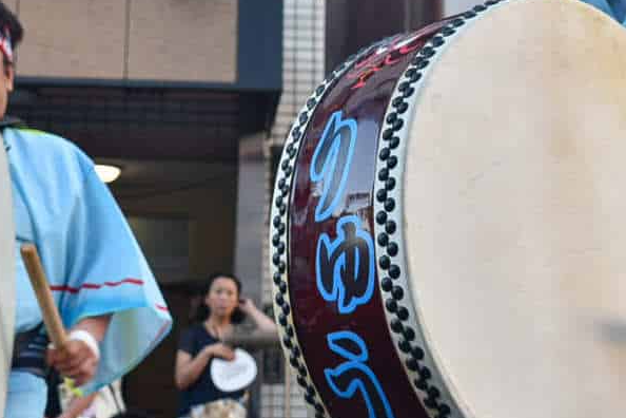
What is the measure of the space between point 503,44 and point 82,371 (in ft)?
5.60

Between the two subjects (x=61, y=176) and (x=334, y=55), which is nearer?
(x=61, y=176)

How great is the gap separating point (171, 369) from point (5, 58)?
7.52 metres

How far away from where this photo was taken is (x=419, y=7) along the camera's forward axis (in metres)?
9.64

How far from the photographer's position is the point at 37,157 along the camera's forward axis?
3.33 meters

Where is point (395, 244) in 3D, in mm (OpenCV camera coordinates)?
(93, 39, 1511)

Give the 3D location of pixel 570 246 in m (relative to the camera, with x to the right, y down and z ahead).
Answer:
(0.31, 0.05, 1.65)

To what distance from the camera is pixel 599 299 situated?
165cm

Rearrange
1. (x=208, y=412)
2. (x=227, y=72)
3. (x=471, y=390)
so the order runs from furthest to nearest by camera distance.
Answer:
(x=227, y=72) > (x=208, y=412) > (x=471, y=390)

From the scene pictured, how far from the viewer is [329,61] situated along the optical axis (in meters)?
12.0

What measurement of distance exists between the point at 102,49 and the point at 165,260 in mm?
3534

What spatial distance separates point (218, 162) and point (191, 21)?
1758mm

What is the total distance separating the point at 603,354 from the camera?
5.39 feet

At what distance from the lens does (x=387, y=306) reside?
153 cm

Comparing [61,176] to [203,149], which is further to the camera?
[203,149]

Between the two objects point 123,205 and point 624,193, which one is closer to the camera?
point 624,193

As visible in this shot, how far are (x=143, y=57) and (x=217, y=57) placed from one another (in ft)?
1.33

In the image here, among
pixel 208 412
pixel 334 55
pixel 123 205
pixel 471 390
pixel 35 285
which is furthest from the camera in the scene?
pixel 334 55

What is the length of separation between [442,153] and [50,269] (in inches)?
73.4

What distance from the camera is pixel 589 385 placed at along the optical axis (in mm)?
1624

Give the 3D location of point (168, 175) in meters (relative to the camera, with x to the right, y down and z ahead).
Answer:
(-1.03, -0.24, 9.53)

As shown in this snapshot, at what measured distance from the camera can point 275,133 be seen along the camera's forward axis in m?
7.76

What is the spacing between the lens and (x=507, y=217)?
5.27 feet
